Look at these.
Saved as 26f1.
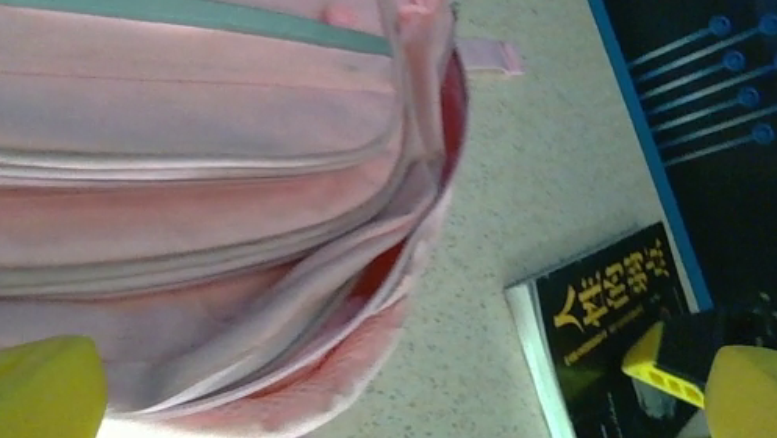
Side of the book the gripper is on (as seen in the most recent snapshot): left
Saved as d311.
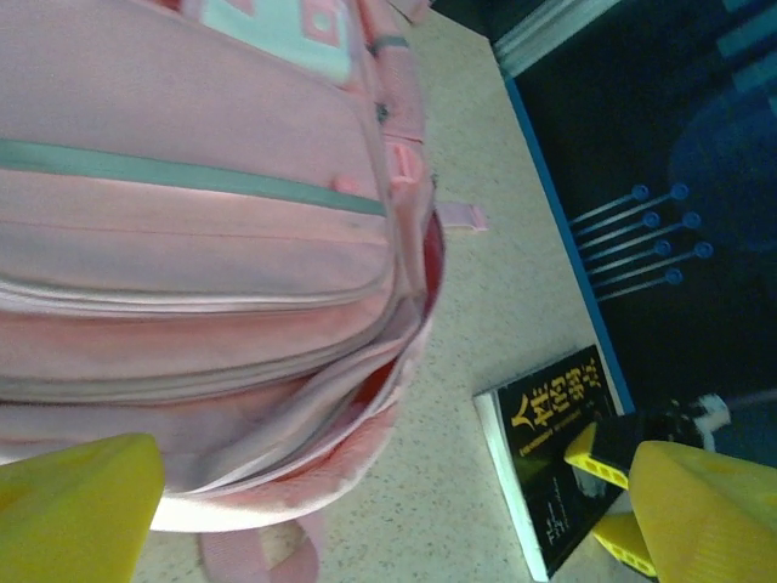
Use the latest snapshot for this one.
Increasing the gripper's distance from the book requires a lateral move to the left.
